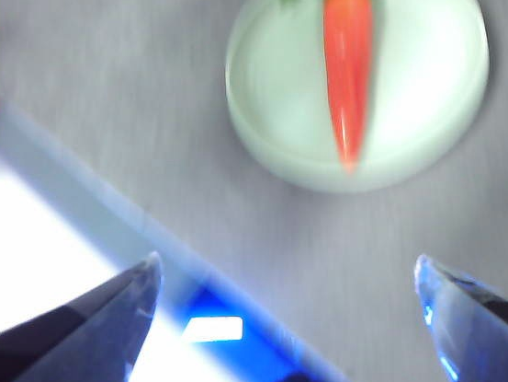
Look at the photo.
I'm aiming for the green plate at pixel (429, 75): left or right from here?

right

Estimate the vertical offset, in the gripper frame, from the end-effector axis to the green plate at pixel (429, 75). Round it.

up: 4 centimetres

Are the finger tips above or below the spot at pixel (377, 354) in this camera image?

above

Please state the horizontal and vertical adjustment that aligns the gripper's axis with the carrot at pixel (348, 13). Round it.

right: 4 centimetres / up: 8 centimetres

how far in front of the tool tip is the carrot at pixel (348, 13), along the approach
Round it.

around 22 centimetres

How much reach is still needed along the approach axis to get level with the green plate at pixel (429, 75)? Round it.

around 21 centimetres

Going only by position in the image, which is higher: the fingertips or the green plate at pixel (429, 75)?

the green plate at pixel (429, 75)

